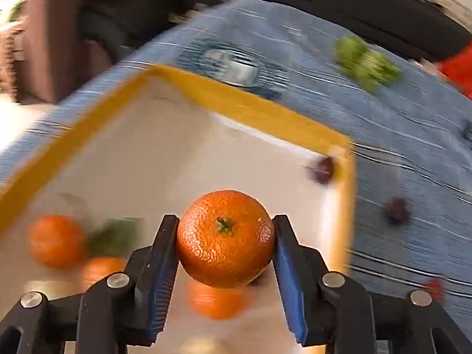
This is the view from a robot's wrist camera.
Q1. Would you mind estimating how wide the orange is?
A1. 3.4 centimetres

Q2. As seen in the photo, which lies farther from the camera: the orange or the tray?
A2. the tray

